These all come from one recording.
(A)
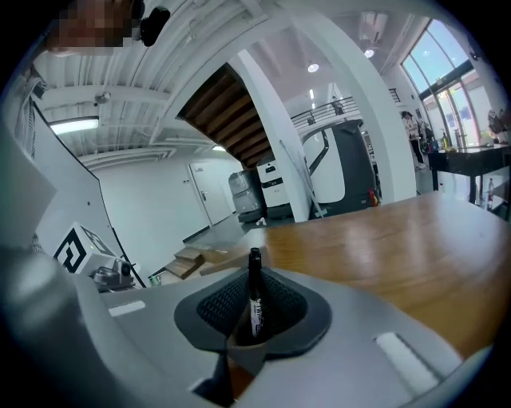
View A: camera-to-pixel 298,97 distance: 3.63 meters
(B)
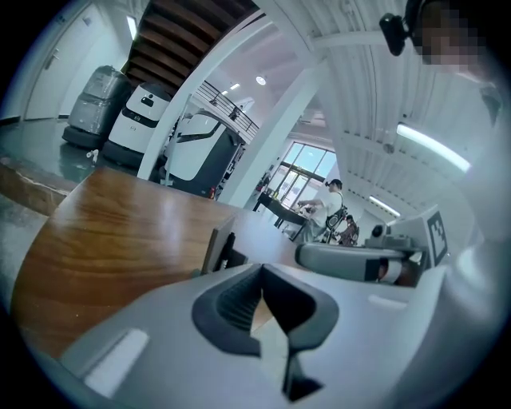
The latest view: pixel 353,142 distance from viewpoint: 1.77 meters
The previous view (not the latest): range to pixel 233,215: 3.74 meters
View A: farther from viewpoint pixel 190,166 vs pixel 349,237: pixel 190,166
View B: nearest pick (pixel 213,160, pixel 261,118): pixel 213,160
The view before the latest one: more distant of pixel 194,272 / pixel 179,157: pixel 179,157
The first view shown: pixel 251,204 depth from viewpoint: 2.20 meters
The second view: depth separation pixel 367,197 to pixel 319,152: 1.79 meters
